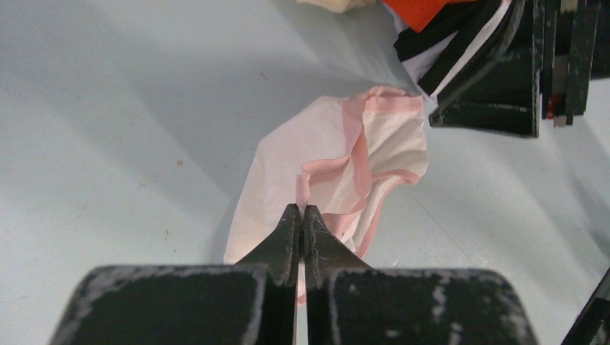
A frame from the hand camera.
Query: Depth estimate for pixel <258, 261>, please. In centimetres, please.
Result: approx. 8.1cm
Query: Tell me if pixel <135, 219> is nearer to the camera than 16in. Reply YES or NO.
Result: YES
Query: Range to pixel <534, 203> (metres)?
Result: approx. 0.371m
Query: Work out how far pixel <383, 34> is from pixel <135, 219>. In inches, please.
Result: approx. 11.2in
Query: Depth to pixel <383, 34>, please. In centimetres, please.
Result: approx. 31.4cm
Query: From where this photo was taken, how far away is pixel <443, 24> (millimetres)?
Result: approx. 288mm
